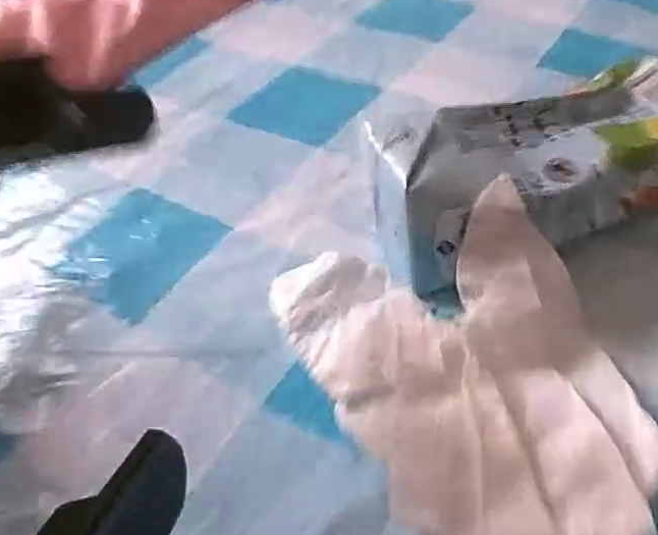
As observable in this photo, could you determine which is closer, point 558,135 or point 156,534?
point 156,534

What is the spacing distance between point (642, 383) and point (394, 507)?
8.1cm

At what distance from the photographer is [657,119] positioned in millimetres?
191

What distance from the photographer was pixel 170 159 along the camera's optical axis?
0.27 metres

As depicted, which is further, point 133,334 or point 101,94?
point 133,334

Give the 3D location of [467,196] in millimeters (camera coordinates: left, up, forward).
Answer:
(-39, 21, 176)

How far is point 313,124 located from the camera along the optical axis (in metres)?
0.28

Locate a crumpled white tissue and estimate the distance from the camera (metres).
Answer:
(492, 416), 0.158 metres

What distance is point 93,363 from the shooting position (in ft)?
0.64

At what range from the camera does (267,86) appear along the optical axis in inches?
12.04

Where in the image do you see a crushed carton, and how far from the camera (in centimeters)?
[553, 181], 18.0 centimeters

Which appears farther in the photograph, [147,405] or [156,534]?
[147,405]

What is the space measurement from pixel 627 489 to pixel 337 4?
325mm

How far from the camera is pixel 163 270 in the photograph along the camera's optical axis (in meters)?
0.22

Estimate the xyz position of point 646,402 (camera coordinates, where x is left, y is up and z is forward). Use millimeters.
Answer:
(-90, -39, 161)

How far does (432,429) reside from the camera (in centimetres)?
15.9

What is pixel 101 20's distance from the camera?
0.34 meters

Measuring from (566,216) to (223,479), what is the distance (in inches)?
5.10

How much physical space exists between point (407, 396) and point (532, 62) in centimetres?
20.9
